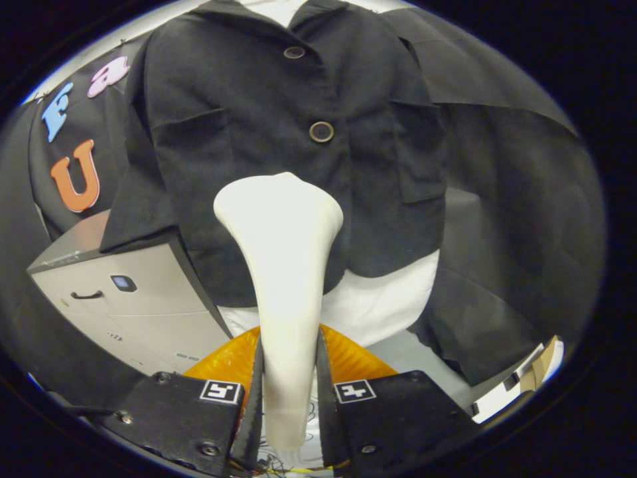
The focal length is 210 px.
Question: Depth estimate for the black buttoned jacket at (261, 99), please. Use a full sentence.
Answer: The z-distance from the camera to the black buttoned jacket at (261, 99) is 15.7 cm.

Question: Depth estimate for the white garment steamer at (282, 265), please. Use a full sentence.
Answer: The z-distance from the camera to the white garment steamer at (282, 265) is 12.3 cm.

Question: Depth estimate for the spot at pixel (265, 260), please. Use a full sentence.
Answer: The z-distance from the camera to the spot at pixel (265, 260) is 12.4 cm.

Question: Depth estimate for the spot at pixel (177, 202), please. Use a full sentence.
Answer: The z-distance from the camera to the spot at pixel (177, 202) is 17.5 cm.

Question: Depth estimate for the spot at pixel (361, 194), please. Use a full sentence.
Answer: The z-distance from the camera to the spot at pixel (361, 194) is 23.4 cm.

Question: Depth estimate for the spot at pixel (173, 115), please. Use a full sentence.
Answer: The z-distance from the camera to the spot at pixel (173, 115) is 13.6 cm.

